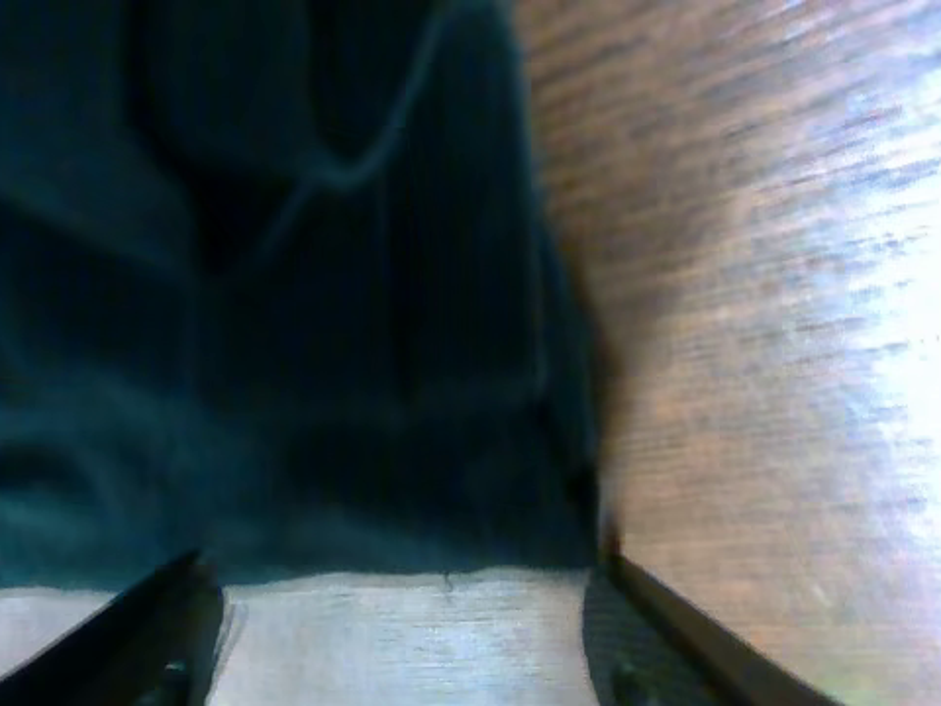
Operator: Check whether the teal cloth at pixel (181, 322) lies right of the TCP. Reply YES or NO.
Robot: NO.
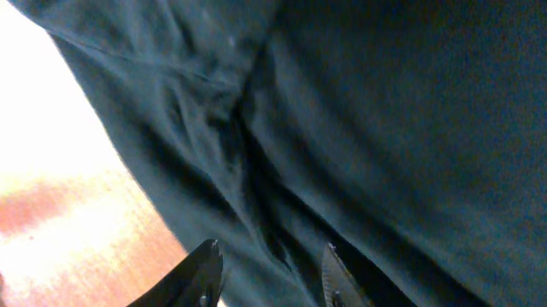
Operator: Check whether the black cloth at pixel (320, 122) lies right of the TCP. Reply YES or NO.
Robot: YES.
